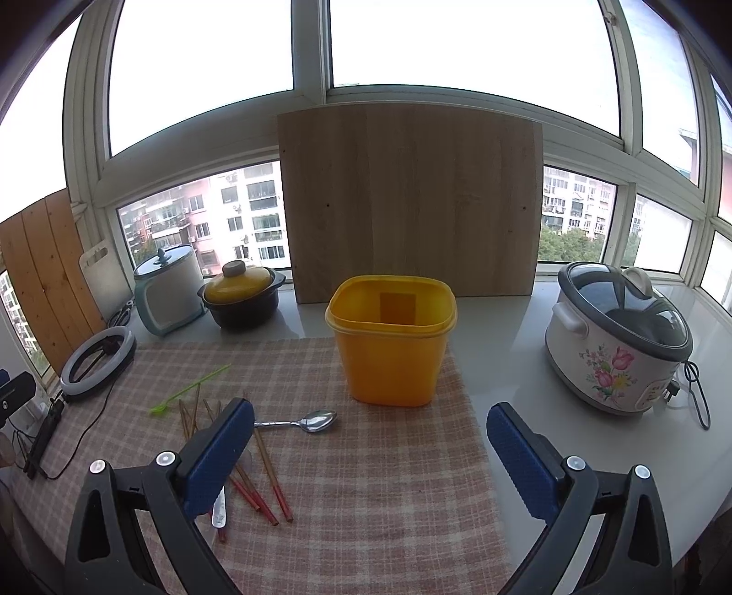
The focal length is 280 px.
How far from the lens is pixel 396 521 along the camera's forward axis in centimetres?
23.4

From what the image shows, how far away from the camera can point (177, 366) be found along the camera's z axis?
440 millimetres

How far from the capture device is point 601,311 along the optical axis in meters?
0.355

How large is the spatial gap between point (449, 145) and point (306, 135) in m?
0.275

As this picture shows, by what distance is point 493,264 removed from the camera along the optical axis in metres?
0.567

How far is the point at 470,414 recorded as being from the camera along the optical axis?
34.1 cm

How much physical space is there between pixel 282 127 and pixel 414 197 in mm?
297

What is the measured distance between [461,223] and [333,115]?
33.4 centimetres

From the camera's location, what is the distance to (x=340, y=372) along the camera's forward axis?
16.83 inches

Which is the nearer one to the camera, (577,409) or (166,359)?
(577,409)

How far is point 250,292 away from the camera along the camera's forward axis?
49.8cm

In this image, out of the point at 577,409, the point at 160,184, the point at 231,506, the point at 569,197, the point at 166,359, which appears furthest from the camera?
the point at 569,197

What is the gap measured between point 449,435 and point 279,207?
1.989 feet

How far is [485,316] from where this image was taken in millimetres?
538

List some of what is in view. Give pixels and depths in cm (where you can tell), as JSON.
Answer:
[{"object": "cooker", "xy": [618, 341]}, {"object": "bin", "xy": [391, 341], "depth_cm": 28.9}]

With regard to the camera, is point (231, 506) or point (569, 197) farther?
point (569, 197)

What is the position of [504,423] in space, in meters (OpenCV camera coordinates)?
(0.050, 0.038, 0.089)

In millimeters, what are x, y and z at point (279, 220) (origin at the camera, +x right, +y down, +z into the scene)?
(-220, -242, 642)
